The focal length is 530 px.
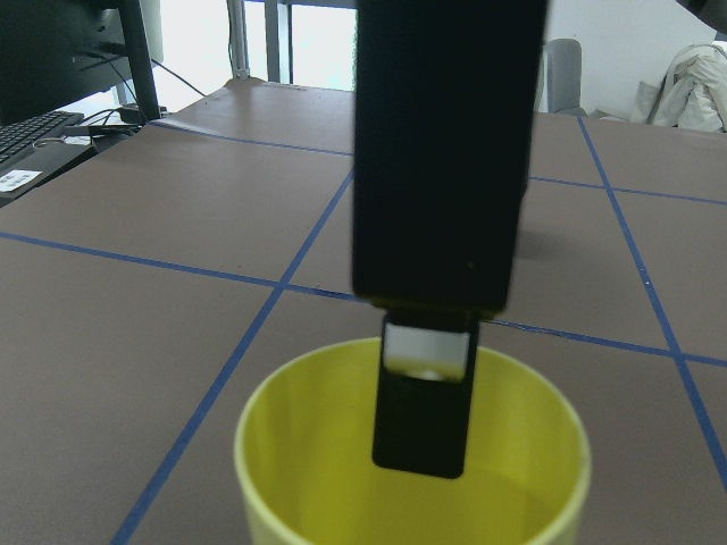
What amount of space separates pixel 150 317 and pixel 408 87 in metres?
0.470

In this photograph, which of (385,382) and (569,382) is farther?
(569,382)

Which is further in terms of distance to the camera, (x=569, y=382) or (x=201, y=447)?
(x=569, y=382)

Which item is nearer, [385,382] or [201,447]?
[385,382]

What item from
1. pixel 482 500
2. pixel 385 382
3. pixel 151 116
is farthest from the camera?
pixel 151 116

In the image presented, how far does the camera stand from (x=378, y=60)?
0.308 feet

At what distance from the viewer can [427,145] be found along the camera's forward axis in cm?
10.1

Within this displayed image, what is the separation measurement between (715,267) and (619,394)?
0.305 m

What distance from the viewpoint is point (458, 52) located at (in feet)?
0.306

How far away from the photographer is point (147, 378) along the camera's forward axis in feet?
1.444

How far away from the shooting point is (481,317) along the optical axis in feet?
0.409

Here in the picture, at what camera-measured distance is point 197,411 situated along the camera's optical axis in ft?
1.361

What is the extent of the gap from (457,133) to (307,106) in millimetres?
1051

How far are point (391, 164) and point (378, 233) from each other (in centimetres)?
1.6

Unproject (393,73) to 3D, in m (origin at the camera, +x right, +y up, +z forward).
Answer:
(0.005, 0.036, 0.094)

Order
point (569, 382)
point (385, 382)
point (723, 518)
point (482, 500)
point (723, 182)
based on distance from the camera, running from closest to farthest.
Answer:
point (385, 382) < point (482, 500) < point (723, 518) < point (569, 382) < point (723, 182)

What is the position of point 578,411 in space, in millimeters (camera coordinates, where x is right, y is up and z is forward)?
(179, -114, 438)

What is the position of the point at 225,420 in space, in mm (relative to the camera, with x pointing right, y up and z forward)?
(-107, -113, 409)

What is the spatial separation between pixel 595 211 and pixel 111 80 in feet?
2.908

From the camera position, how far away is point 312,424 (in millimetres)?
132

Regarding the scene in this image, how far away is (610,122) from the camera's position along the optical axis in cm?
112.4

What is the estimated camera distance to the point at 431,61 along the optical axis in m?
0.093

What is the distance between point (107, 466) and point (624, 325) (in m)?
0.486
